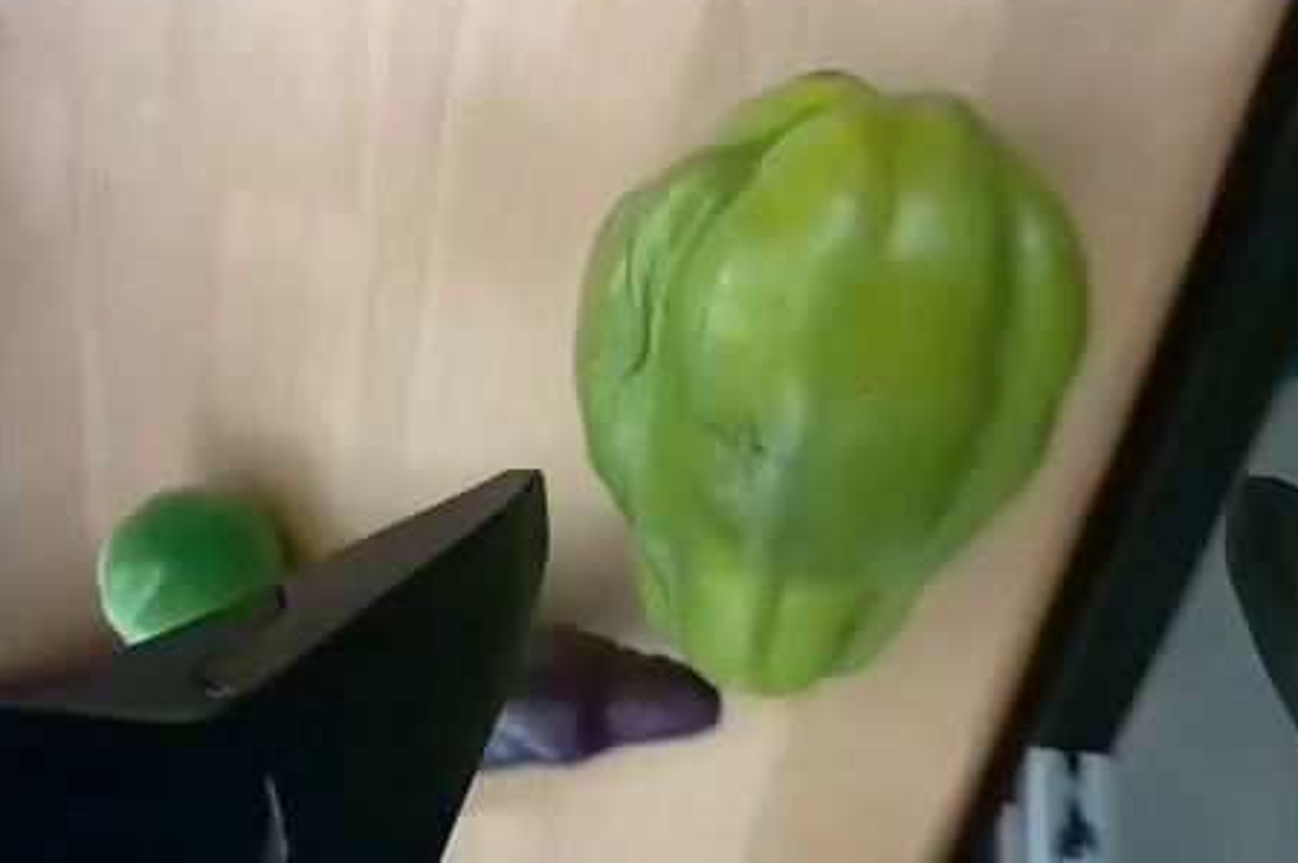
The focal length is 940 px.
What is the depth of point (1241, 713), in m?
0.23
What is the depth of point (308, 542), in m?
0.18
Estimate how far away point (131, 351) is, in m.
0.17
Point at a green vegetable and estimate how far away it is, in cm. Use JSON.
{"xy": [830, 340], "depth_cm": 12.1}
